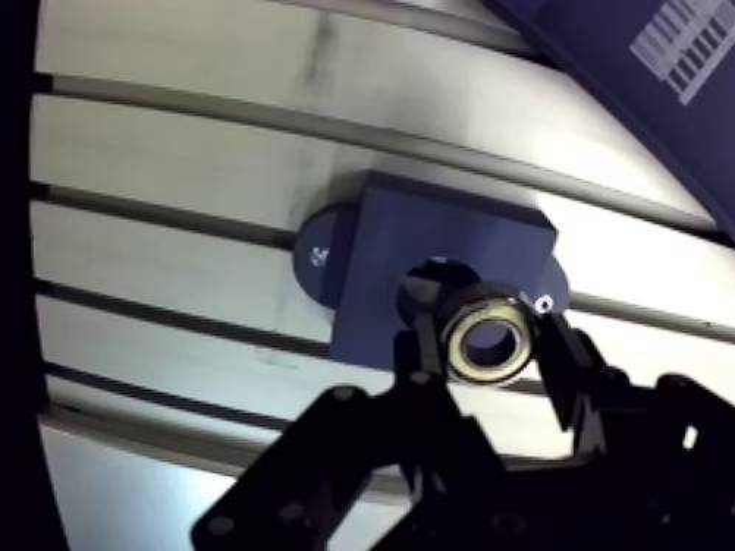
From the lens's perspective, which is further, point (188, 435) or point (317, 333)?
point (188, 435)

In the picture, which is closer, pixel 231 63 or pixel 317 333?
pixel 231 63

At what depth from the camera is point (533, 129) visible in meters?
0.21

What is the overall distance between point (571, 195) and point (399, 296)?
8.7cm

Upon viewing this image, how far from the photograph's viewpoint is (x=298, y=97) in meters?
0.21

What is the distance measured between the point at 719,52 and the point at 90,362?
0.33m

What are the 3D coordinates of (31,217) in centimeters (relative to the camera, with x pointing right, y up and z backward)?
(-15.7, 2.7, -22.9)

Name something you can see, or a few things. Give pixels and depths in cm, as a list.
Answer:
- table (184, 160): 21.9 cm
- housing (389, 249): 20.8 cm

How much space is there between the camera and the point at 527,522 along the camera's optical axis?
0.08 meters

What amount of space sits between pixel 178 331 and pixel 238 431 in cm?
6.4

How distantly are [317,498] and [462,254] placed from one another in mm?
123

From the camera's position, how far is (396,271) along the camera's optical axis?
0.696ft

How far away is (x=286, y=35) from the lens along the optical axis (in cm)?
19.7

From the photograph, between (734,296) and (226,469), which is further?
(226,469)

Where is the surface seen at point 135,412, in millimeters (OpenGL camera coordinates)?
(-125, -73, -278)

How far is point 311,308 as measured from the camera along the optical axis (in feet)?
0.81

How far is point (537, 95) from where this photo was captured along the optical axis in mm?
205

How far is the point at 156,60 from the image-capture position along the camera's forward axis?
0.20 m
